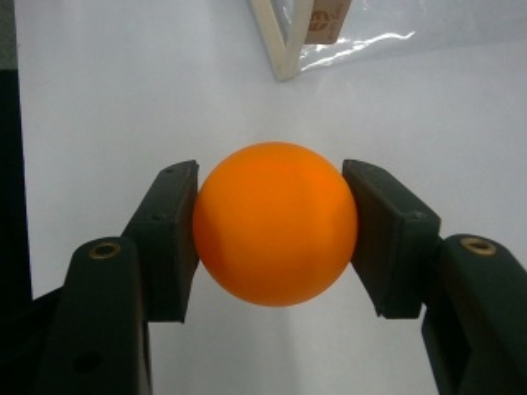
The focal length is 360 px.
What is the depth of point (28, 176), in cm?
21.8
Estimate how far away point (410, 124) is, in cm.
20.1
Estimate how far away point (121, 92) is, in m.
0.22
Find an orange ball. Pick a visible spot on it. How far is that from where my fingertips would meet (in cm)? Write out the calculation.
Where the fingertips would meet: at (273, 218), depth ≈ 11.2 cm
Orange ball: at (275, 209), depth ≈ 8.7 cm
Forward = object depth - fingertip depth = 8.7 - 11.2 = -2.5 cm
Right of the fingertips ≈ -0.1 cm
Down from the fingertips ≈ -0.4 cm
Total distance = √(forward² + right² + down²) = √((-2.5)² + (-0.1)² + (-0.4)²) = 2.5 cm
